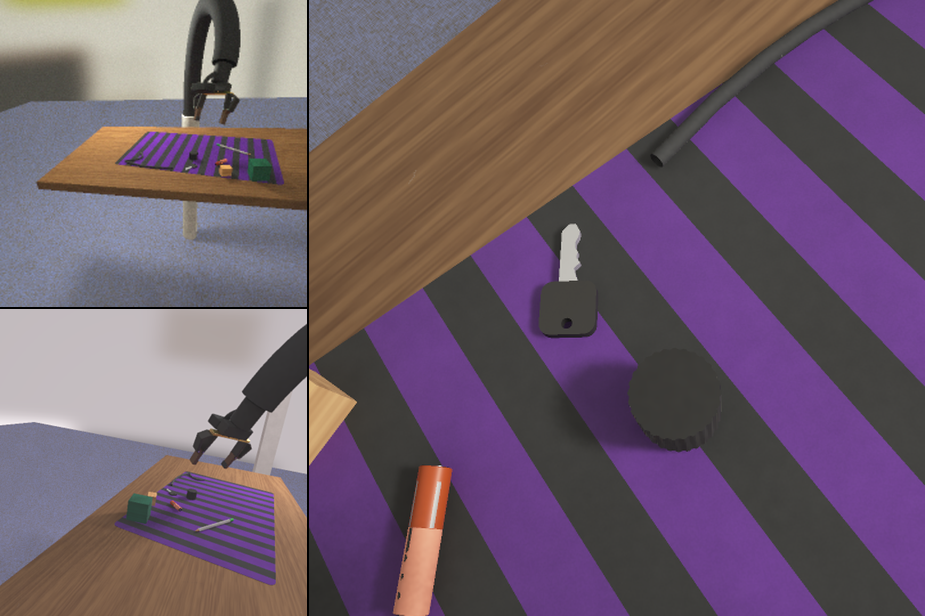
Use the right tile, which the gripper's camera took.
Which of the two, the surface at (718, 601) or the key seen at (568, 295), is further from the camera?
The key seen at (568, 295)
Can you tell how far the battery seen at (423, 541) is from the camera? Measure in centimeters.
19.9 centimeters
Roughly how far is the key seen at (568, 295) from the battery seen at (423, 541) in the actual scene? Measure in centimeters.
9.2 centimeters
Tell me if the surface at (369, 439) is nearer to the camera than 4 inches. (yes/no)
No
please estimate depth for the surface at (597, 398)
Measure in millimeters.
216 millimeters
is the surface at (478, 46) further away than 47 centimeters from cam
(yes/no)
No
